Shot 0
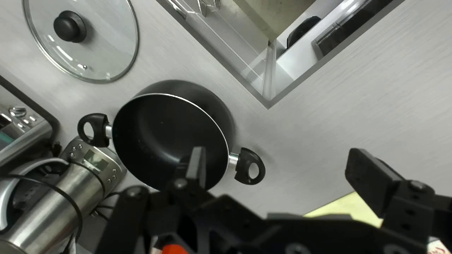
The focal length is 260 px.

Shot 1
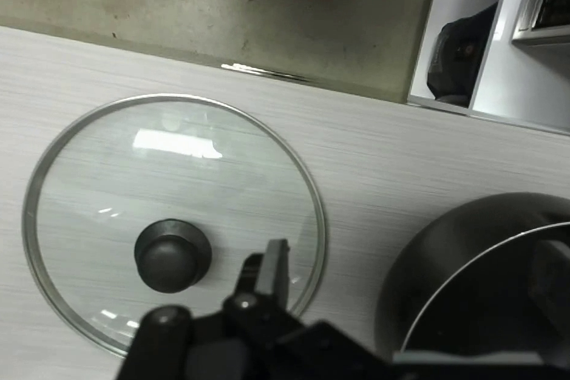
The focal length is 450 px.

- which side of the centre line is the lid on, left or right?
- Left.
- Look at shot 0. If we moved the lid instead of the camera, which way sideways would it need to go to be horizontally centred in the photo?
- Right.
